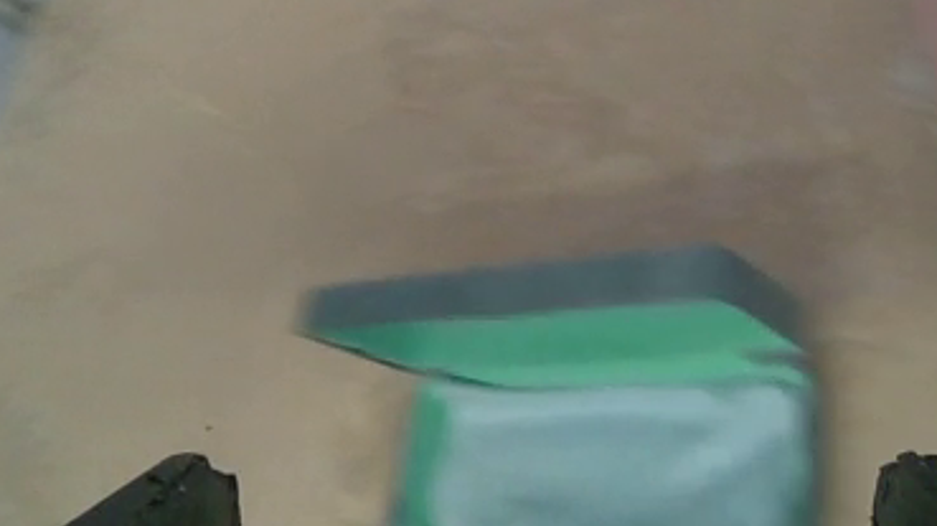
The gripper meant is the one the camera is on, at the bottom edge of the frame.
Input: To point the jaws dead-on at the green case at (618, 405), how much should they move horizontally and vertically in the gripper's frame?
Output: Right by 2.1 centimetres, then down by 15.5 centimetres.
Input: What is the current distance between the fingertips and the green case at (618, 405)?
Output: 25.9 centimetres.
